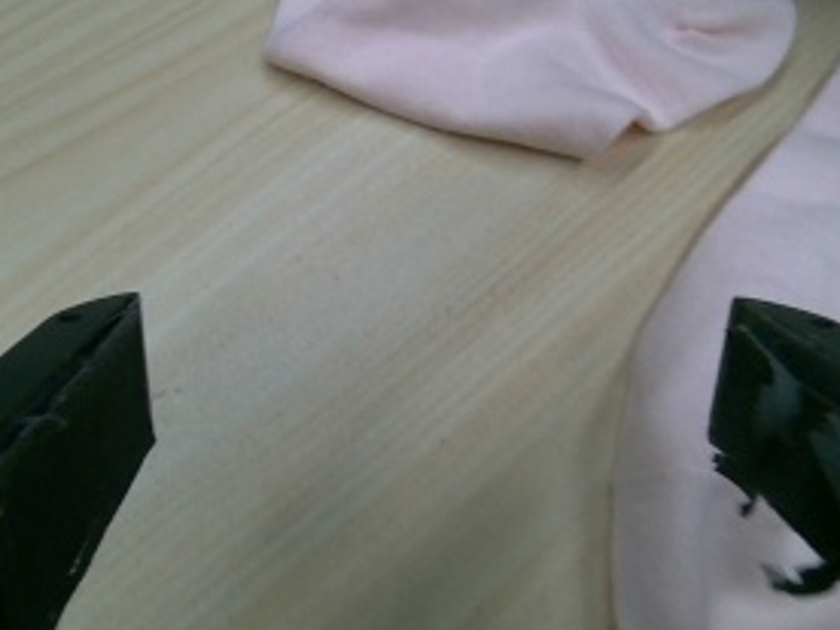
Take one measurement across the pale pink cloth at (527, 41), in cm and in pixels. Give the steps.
Actual size ~ 13.7 cm
Edge pixels: (269, 41), (789, 41)
Apparent size = 789 - 269 = 520 px
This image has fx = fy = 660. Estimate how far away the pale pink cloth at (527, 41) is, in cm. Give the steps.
Distance = focal length * actual size / apparent size = 660 * 13.7 / 520 = 17.4 cm
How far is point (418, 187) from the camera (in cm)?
16.2
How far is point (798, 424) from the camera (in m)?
0.079
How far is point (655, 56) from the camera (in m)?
0.170
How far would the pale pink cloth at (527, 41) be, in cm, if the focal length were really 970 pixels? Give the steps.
Distance = focal length * actual size / apparent size = 970 * 13.7 / 520 = 25.6 cm
